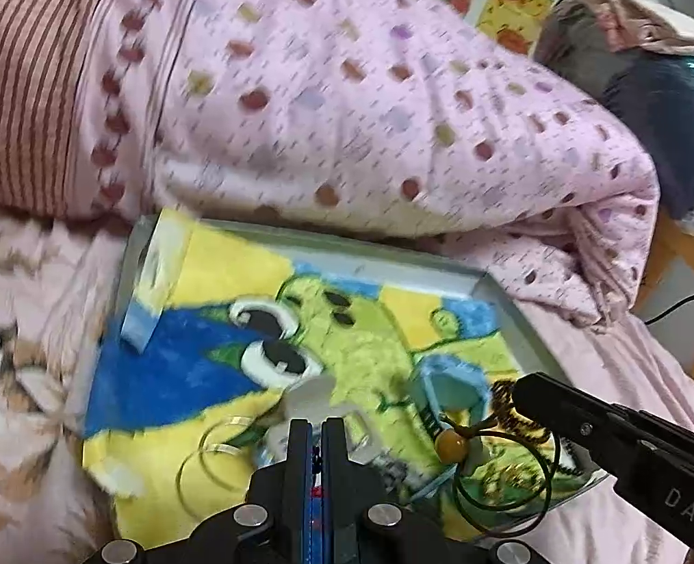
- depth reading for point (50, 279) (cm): 24.0
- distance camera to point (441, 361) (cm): 26.7
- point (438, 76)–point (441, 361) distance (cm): 23.6
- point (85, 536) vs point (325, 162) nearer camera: point (85, 536)
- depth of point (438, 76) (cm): 32.5
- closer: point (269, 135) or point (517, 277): point (269, 135)
